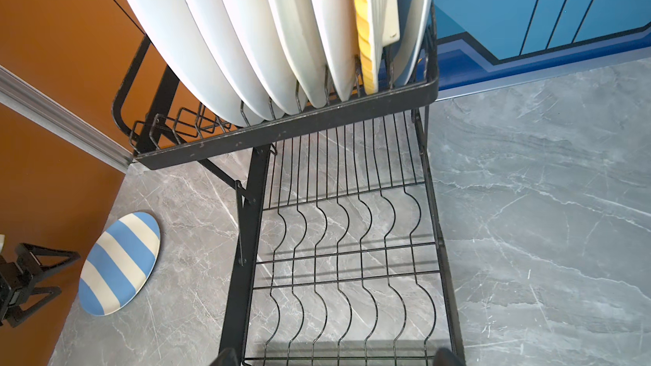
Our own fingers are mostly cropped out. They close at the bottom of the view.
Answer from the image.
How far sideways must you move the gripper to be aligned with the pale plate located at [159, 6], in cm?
9.9 cm left

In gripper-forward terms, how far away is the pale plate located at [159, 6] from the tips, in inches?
roughly 4.5 in

